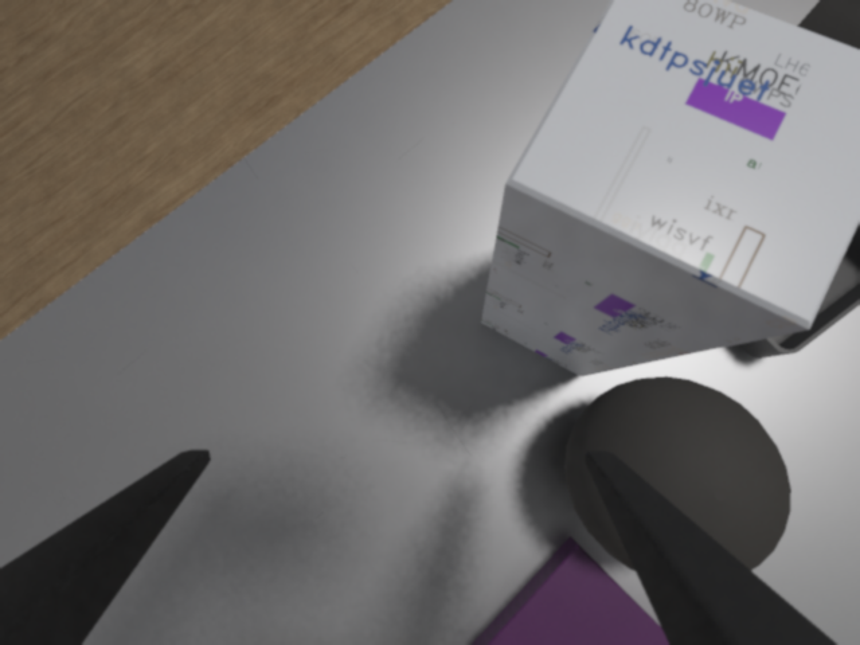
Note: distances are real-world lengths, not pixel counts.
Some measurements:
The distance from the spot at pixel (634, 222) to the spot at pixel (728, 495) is 3.7 in.
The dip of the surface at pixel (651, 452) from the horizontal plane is 36°.
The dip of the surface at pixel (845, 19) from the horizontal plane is 90°.
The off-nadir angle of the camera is 11°.
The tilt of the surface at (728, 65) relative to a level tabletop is 0°.
